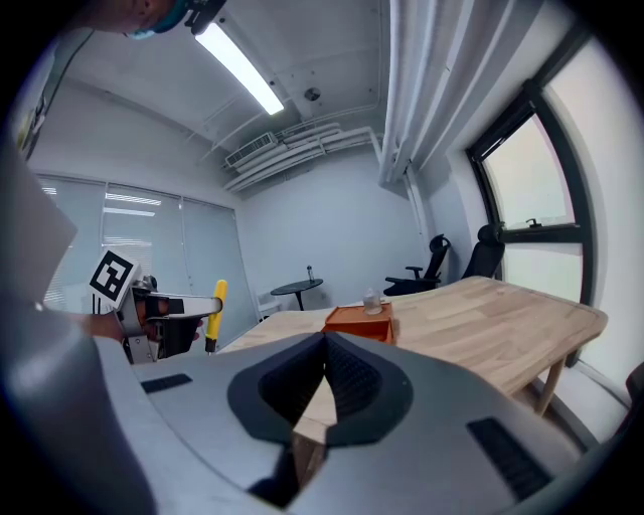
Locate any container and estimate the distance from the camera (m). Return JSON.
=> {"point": [358, 321], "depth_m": 0.50}
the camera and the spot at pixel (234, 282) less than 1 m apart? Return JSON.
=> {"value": false}
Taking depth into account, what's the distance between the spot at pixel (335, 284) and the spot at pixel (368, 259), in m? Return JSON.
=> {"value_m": 0.67}
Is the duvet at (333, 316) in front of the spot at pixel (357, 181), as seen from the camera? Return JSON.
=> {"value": null}
